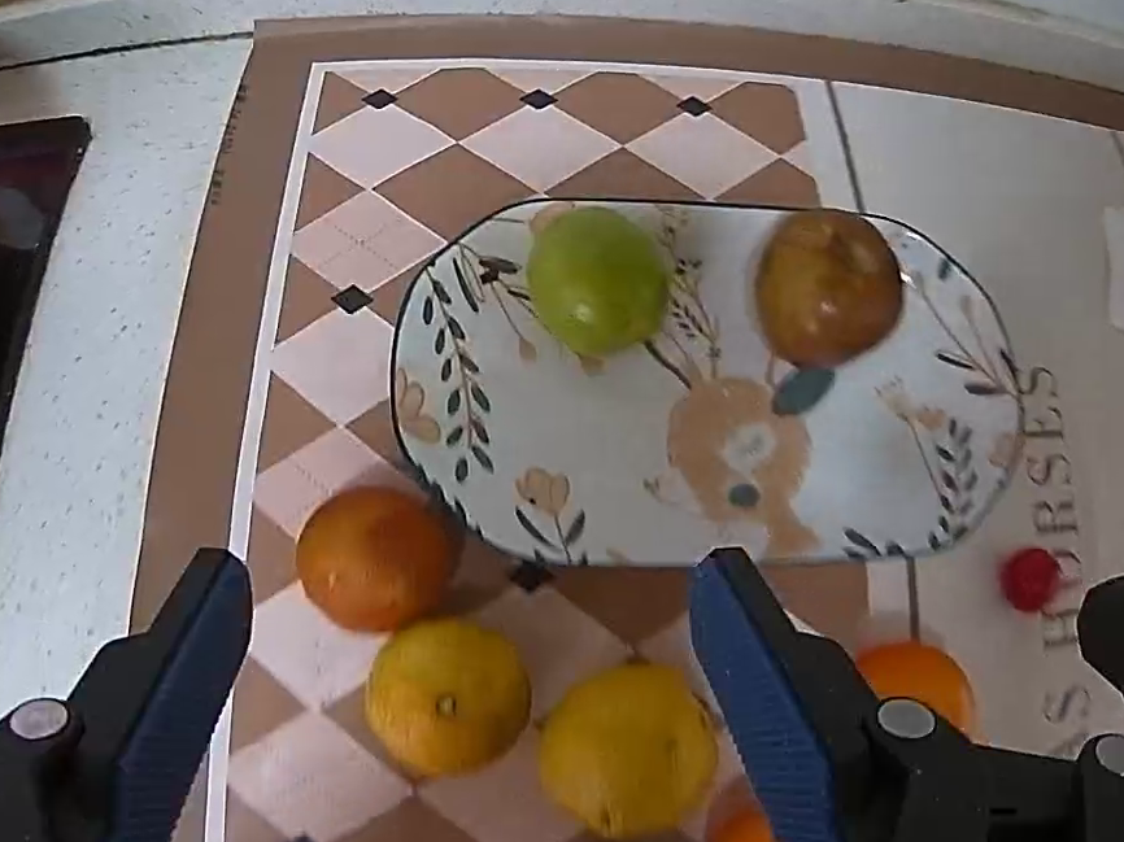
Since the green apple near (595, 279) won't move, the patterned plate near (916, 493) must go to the left in the image to meet it.
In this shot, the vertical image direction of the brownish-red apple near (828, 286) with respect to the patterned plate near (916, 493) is up.
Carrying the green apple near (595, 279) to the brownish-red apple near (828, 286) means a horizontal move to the right in the frame.
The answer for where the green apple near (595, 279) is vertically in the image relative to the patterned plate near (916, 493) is up.
